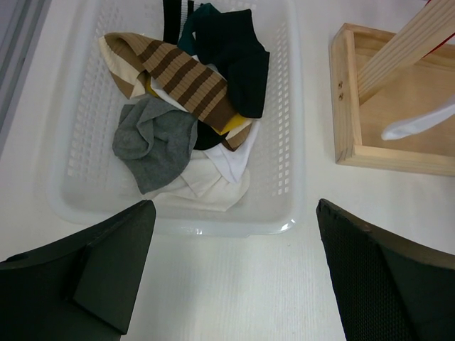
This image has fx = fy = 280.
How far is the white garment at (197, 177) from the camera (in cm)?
40.0
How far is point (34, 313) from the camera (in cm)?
6.5
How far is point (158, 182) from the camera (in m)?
0.369
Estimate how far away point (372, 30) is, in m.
0.468
